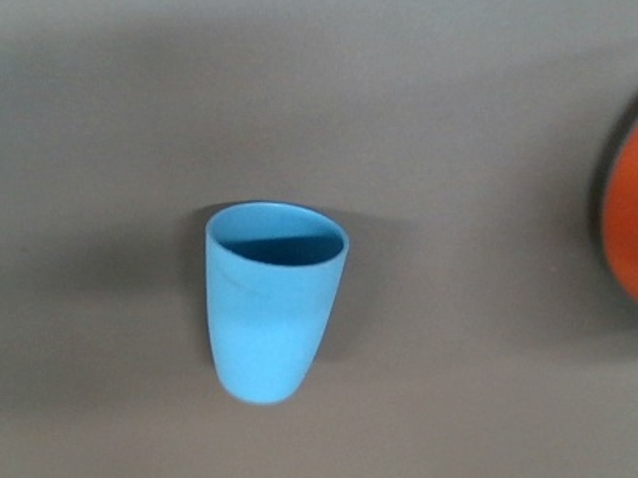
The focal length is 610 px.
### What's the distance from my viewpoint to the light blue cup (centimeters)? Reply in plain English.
About 31.4 cm.

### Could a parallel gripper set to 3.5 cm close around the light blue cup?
no

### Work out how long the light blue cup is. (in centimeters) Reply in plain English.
12.0 cm, roughly.

